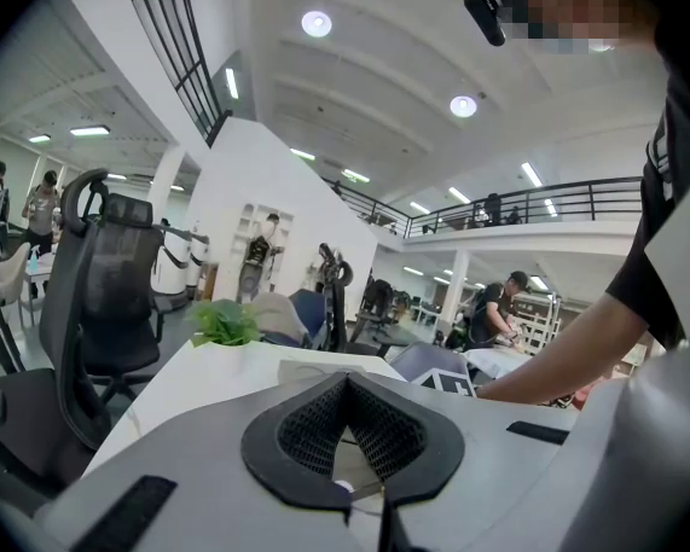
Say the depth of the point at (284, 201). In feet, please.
I'd estimate 10.8 ft.
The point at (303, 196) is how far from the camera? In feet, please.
Somewhere near 11.3 ft.
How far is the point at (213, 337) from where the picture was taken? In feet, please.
1.0 ft, roughly.
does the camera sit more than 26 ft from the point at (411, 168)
No
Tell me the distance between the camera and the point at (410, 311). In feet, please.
Approximately 20.9 ft.
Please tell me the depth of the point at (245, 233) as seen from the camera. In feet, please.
10.0 ft or so.
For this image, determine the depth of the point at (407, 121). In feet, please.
About 15.0 ft from the camera.
